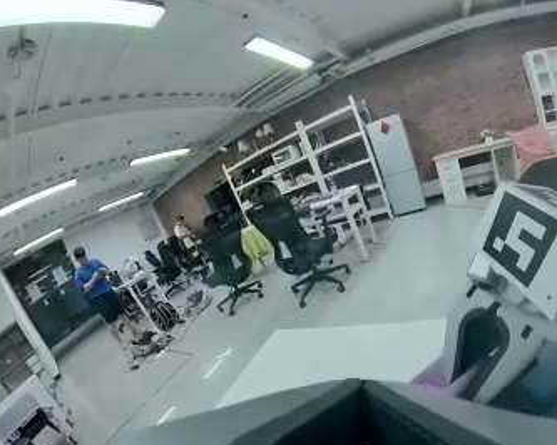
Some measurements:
Does point (x=144, y=96) or the cloth located at (x=429, y=378) sit farther from the camera? Point (x=144, y=96)
hey which is further back, point (x=373, y=352) or point (x=554, y=174) Point (x=554, y=174)
Please report the distance between the lens and point (x=505, y=261). I need it in m. 0.12 m
distance from camera to point (x=214, y=166)? I need it in m. 5.61 m
Can you tell how much farther the camera is from point (x=427, y=29) than from point (x=256, y=39)? I need it in m. 0.48 m
How far are point (x=373, y=352) and the cloth located at (x=429, y=378) from each other? I need it in m. 0.14 m
Based on this photo, what's the distance between point (x=427, y=29) and point (x=214, y=166)? I need it in m. 4.60 m
